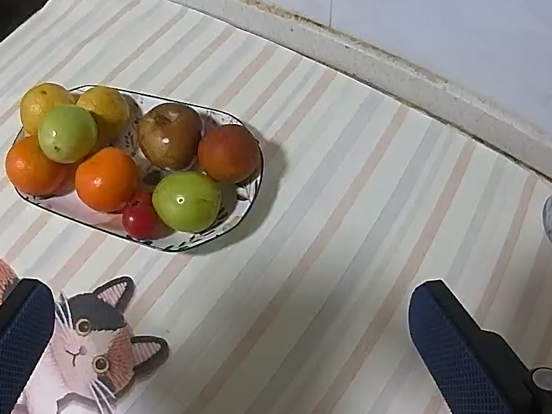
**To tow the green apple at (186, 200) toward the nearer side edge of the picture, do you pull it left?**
yes

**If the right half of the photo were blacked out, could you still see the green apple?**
yes

